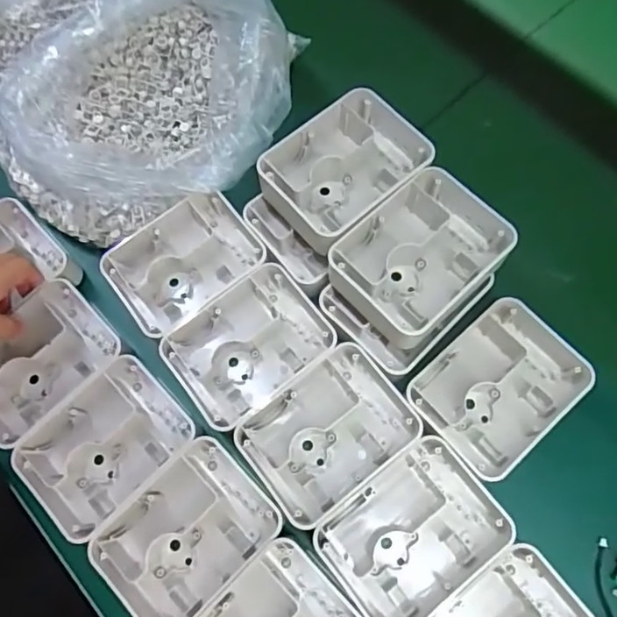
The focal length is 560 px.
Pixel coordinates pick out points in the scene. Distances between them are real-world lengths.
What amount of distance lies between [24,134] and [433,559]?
1.657 feet

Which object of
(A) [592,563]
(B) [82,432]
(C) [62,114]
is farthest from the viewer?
(C) [62,114]

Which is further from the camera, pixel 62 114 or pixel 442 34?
pixel 442 34

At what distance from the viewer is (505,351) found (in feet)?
1.594

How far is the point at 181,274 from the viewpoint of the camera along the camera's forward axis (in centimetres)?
52.8

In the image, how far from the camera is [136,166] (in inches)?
19.43

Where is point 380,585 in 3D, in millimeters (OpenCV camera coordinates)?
(56, 214, 437)

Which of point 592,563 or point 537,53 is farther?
point 537,53

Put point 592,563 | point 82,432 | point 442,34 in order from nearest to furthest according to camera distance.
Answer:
point 592,563
point 82,432
point 442,34

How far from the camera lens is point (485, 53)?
1.935ft

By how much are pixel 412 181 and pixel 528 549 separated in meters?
0.295

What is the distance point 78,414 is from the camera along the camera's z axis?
1.582 feet

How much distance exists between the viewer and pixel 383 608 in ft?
1.402

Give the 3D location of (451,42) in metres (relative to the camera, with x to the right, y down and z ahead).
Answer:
(0.154, -0.287, 0.608)

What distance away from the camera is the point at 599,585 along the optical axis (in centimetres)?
43.4

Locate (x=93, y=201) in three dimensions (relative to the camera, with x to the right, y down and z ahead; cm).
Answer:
(-19.7, -9.8, 51.7)

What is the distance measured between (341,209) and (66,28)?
0.311 m

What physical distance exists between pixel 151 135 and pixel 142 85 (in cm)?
6.2

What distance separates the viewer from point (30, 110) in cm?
53.4

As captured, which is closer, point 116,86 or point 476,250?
point 476,250

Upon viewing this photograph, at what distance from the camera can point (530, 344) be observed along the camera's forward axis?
482 mm

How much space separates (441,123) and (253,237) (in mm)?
250

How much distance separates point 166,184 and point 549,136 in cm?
37.7
